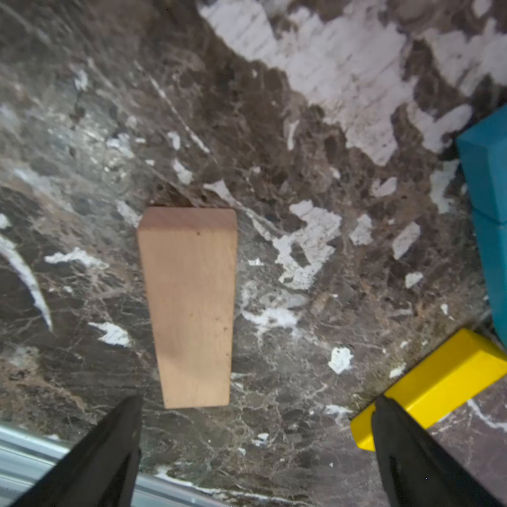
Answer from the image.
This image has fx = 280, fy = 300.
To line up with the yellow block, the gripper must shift right.
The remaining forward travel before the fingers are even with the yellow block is 41 mm.
